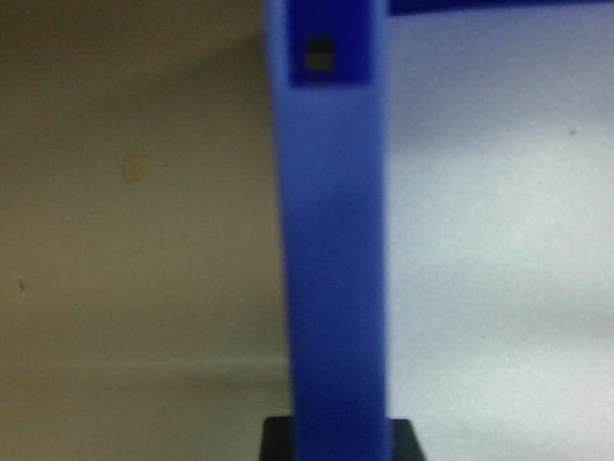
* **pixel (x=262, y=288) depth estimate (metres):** 0.21
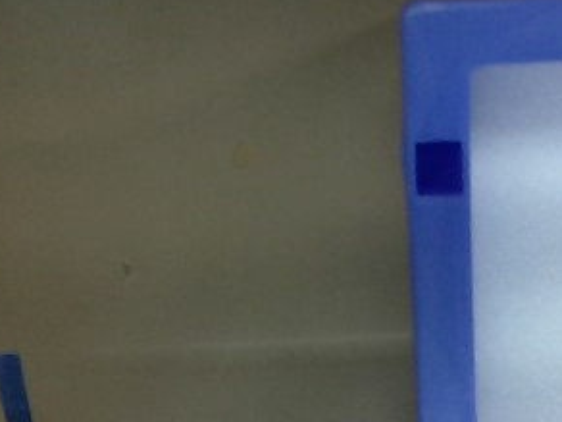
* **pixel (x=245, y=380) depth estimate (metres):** 0.33
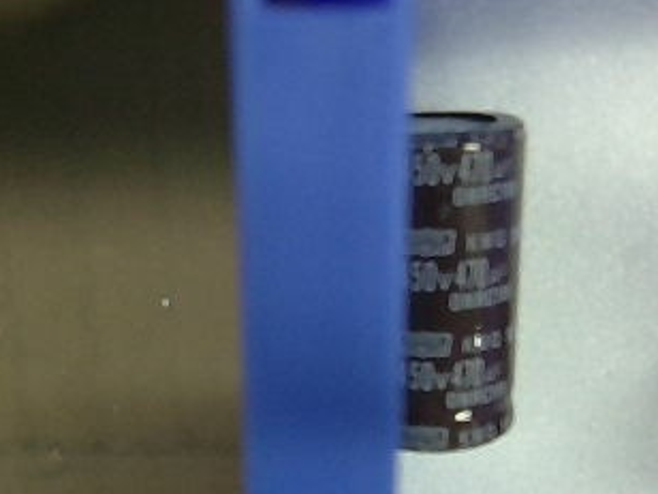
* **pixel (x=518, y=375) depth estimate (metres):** 0.25
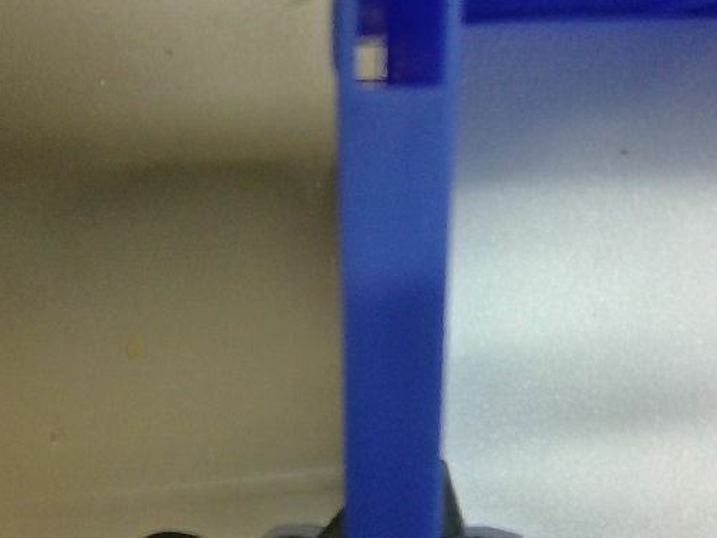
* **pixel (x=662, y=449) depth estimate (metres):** 0.32
